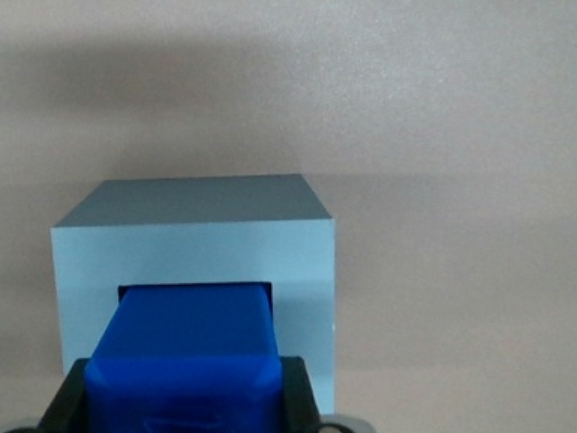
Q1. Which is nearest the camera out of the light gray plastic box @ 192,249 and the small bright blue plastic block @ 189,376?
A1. the small bright blue plastic block

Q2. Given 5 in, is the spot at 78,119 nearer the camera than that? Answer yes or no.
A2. no

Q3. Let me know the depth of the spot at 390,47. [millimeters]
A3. approx. 258 mm

